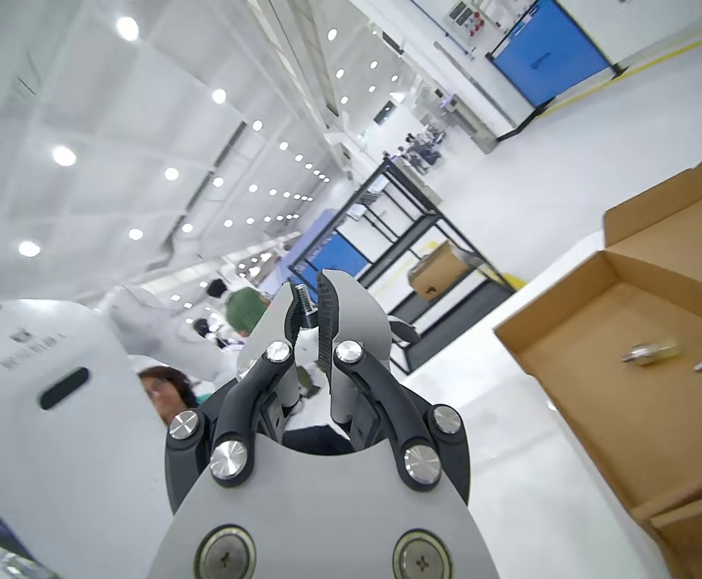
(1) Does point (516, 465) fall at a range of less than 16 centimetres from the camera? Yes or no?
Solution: no
